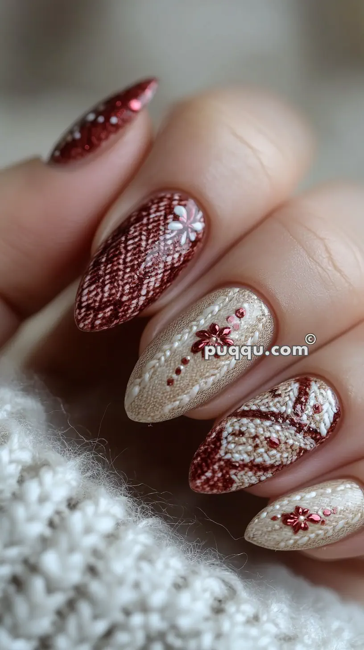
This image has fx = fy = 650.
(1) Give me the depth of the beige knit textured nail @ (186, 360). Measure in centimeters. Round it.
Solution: 8 cm
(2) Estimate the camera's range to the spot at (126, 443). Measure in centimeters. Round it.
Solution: 9 cm
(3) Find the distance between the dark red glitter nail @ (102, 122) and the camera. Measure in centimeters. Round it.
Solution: 8 cm
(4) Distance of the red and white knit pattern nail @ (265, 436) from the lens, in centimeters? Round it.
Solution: 8 cm
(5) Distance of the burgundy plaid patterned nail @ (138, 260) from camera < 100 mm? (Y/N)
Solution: Y
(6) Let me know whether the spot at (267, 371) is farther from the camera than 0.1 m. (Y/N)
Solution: N
